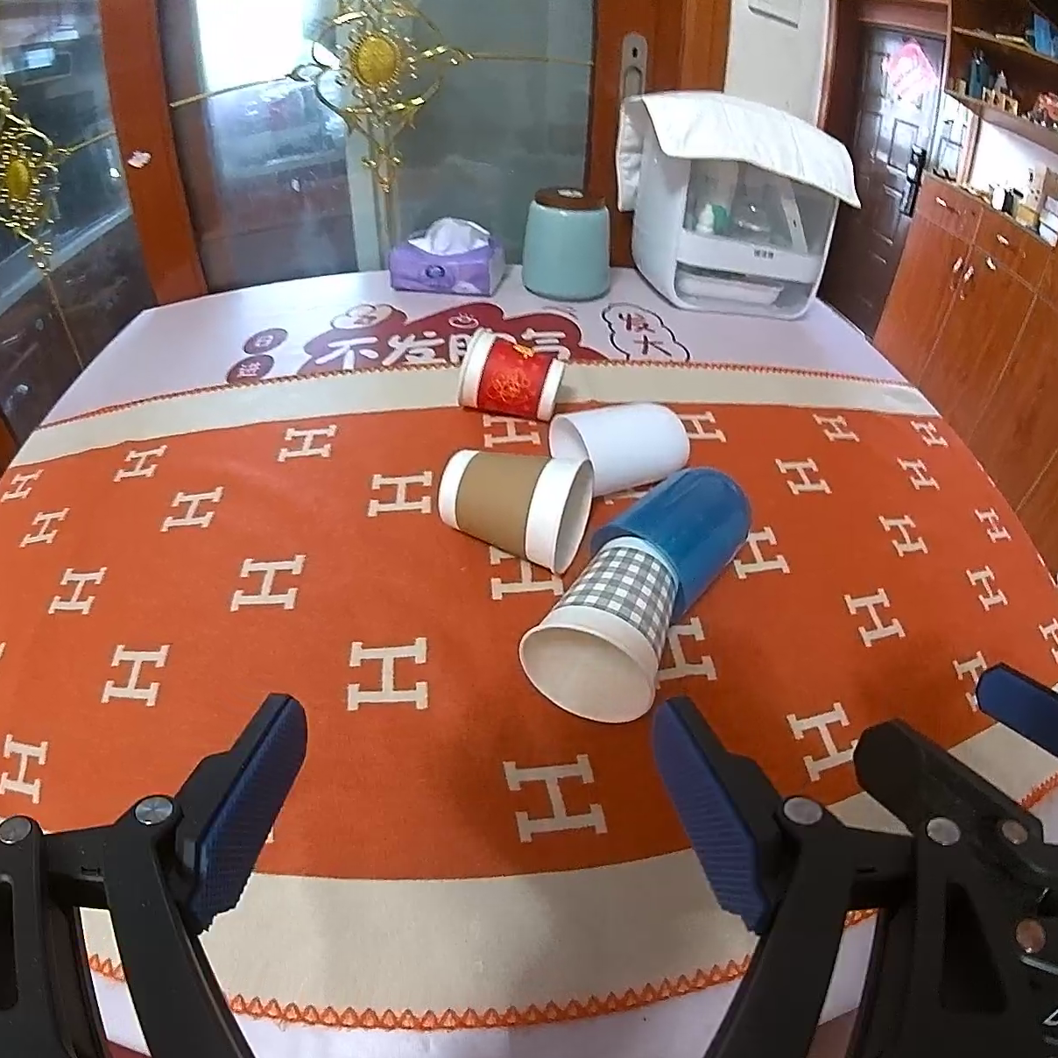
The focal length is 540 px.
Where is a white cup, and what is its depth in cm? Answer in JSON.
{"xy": [624, 445], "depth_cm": 36.3}
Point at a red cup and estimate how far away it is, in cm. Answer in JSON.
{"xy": [508, 377], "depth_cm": 42.1}
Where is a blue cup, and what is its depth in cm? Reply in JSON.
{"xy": [680, 531], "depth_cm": 29.9}
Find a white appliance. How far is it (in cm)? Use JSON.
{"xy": [736, 231], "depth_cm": 54.0}
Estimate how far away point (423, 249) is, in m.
0.624
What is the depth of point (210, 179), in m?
0.587
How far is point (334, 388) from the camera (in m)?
0.497
